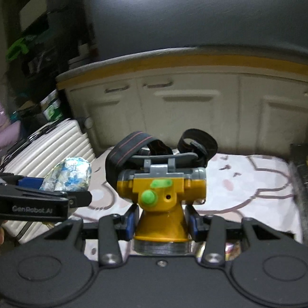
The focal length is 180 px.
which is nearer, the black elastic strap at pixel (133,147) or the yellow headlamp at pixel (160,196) The yellow headlamp.
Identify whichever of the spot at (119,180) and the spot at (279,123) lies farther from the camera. The spot at (279,123).
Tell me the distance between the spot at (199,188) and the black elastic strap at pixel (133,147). 5.8 cm.
